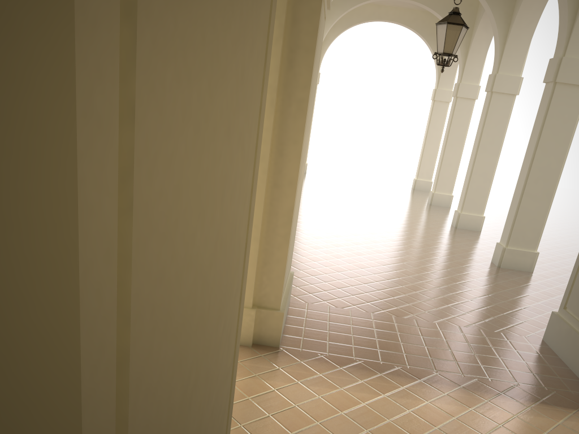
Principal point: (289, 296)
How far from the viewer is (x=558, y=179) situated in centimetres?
963

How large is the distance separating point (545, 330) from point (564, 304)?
47 cm

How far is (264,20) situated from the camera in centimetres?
146

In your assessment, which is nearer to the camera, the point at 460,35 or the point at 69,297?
the point at 69,297

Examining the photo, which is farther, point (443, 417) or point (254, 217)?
point (254, 217)

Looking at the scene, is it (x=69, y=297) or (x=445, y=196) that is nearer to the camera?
(x=69, y=297)

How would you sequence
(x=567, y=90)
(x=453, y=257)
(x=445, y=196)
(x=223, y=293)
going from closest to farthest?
(x=223, y=293) < (x=567, y=90) < (x=453, y=257) < (x=445, y=196)

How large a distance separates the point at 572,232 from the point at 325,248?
1037 cm

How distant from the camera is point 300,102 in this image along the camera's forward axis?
4.65 m

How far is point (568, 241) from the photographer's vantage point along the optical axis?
1420 cm

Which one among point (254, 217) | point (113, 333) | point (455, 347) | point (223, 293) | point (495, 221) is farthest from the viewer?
point (495, 221)

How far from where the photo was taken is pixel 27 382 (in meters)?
0.58

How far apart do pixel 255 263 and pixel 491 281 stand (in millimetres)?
5785

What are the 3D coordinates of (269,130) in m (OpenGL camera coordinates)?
(-0.19, 1.56, -4.67)

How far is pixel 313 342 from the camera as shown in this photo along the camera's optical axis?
18.8 feet

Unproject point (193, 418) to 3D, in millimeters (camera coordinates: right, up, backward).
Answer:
(-254, -325, -1313)

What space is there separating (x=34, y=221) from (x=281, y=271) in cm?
473

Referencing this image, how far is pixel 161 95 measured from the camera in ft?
2.28

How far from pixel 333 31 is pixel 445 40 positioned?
13.6 meters

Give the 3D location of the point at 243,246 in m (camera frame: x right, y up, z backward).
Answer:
(-0.16, 0.18, -1.77)

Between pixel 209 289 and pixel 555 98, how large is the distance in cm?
1005

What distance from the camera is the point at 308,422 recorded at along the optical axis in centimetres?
423

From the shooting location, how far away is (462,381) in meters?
5.31
